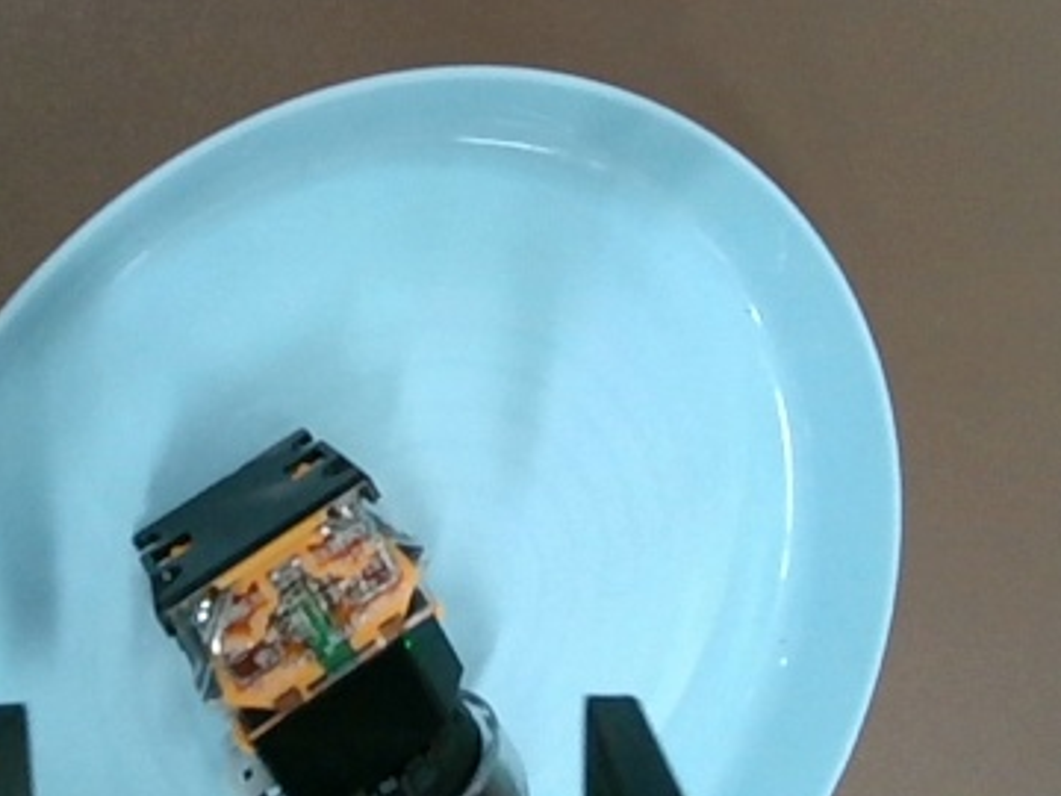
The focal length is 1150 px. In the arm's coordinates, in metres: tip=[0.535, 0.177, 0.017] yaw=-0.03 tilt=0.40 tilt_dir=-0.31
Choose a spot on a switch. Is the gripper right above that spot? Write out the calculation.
Switch: at (319, 635)
Going straight down, the gripper lands at: (311, 742)
Error right in the image ≈ 0.001 m
Error up in the image ≈ 0.018 m
Image right, in the arm's axes = (cos(yaw), sin(yaw)) = (cos(-0.03), sin(-0.03)) = (1.000, -0.030)
Image up, in the arm's axes = (-sin(yaw), cos(yaw)) = (0.030, 1.000)
Move = error right × image right + error up × image up = 0.001 × (1.000, -0.030) + 0.018 × (0.030, 1.000) = (0.002, 0.018) m
Goal = tip + move = (0.535, 0.177) + (0.002, 0.018) = (0.537, 0.195) m
Length of the move = √(0.002² + 0.018²) = 0.018 m
Lined up (within 0.02 m)? 0.018 < 0.02, so yes
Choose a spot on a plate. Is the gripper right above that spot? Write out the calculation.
Plate: at (611, 331)
Going straight down, the gripper lands at: (311, 742)
Error right in the image ≈ 0.067 m
Error up in the image ≈ 0.049 m
Image right, in the arm's axes = (cos(yaw), sin(yaw)) = (cos(-0.03), sin(-0.03)) = (1.000, -0.030)
Image up, in the arm's axes = (-sin(yaw), cos(yaw)) = (0.030, 1.000)
Move = error right × image right + error up × image up = 0.067 × (1.000, -0.030) + 0.049 × (0.030, 1.000) = (0.068, 0.047) m
Goal = tip + move = (0.535, 0.177) + (0.068, 0.047) = (0.603, 0.224) m
Length of the move = √(0.068² + 0.047²) = 0.083 m
Lined up (within 0.02 m)? 0.083 ≥ 0.02, so no
